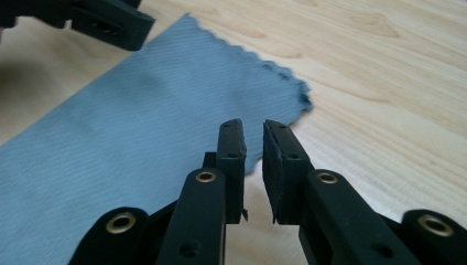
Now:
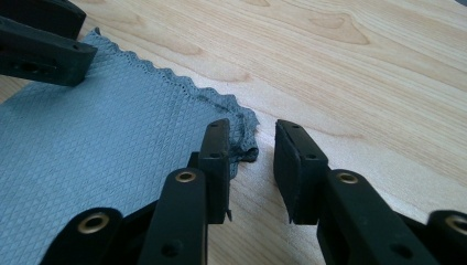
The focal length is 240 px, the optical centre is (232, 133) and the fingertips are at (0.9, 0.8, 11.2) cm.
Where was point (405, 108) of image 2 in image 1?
[425, 84]
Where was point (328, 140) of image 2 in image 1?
[361, 102]
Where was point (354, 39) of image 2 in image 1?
[385, 33]
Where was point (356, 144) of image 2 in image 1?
[383, 106]
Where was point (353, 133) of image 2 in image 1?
[381, 98]
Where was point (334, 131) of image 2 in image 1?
[366, 96]
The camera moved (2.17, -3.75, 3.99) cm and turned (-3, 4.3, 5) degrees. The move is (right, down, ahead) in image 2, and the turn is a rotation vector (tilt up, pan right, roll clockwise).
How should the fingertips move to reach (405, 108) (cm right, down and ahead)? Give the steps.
In image 1: (425, 84)
Lens distortion: small
Corrected for the turn = (425, 84) rotated by (3, -4.3, -5) degrees = (394, 59)
Parallax in y = 59 − 108 = -49 px
Pixels from centre = 59 − 133 = -74 px
Depth = (focal length × move down − pixels from centre × move ahead) ÷ parallax = (240 × (-3.75) − (-74) × 3.99) ÷ (-49) = (-900 − (-295.26)) ÷ (-49) = -604.74 ÷ (-49) = 12.3 cm
Right of the camera = (x − centre x) × depth ÷ focal length = (405 − 232) × 12.3 ÷ 240 = 8.9 cm
Down from the camera = (y − centre y) × depth ÷ focal length = (108 − 133) × 12.3 ÷ 240 = -1.3 cm
From the fingertips = (right, down, depth) − fingertips = (8.9, -1.3, 12.3) − (0.9, 0.8, 11.2) = (8.0, -2.1, 1.1) cm
Would closing now pinch that exact spot? no
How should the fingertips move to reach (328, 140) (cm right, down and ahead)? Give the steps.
In image 1: (361, 102)
Lens distortion: small
Corrected for the turn = (361, 102) rotated by (3, -4.3, -5) degrees = (336, 80)
Parallax in y = 80 − 140 = -60 px
Pixels from centre = 80 − 133 = -53 px
Depth = (focal length × move down − pixels from centre × move ahead) ÷ parallax = (240 × (-3.75) − (-53) × 3.99) ÷ (-60) = (-900 − (-211.47)) ÷ (-60) = -688.53 ÷ (-60) = 11.5 cm
Right of the camera = (x − centre x) × depth ÷ focal length = (328 − 232) × 11.5 ÷ 240 = 4.6 cm
Down from the camera = (y − centre y) × depth ÷ focal length = (140 − 133) × 11.5 ÷ 240 = 0.3 cm
From the fingertips = (right, down, depth) − fingertips = (4.6, 0.3, 11.5) − (0.9, 0.8, 11.2) = (3.7, -0.5, 0.3) cm
Would closing now pinch that exact spot? maybe
